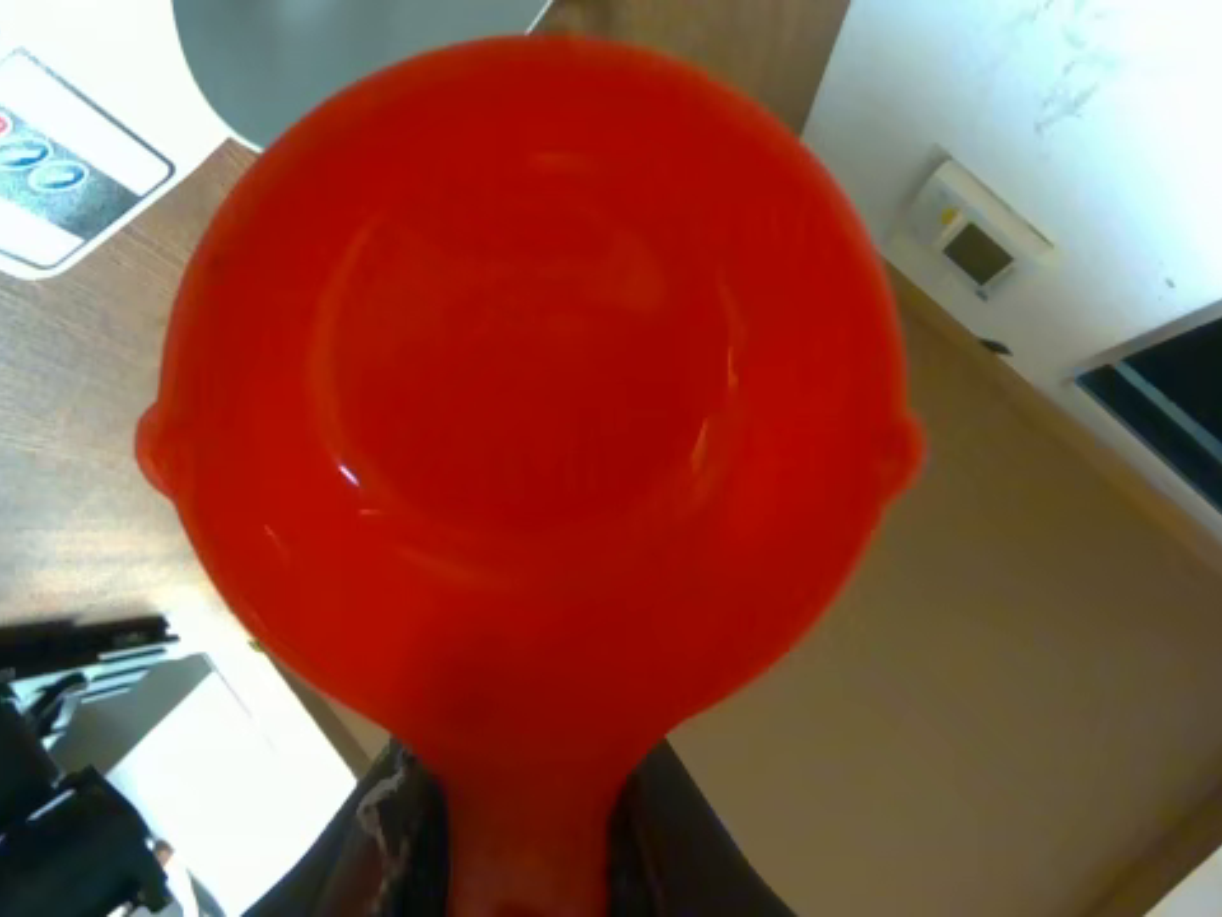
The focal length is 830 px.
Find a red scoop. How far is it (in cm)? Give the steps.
Position in the image: (530, 447)
Endpoints: (319, 685), (745, 103)
Size in pixels = √((745 - 319)² + (685 - 103)²) = 721 px
True size ≈ 7.2 cm
Distance = focal length × true size / size in pixels = 830 × 7.2 / 721 = 8.3 cm
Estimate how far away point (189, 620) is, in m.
0.664
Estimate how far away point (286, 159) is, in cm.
8.1
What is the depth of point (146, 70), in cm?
22.6
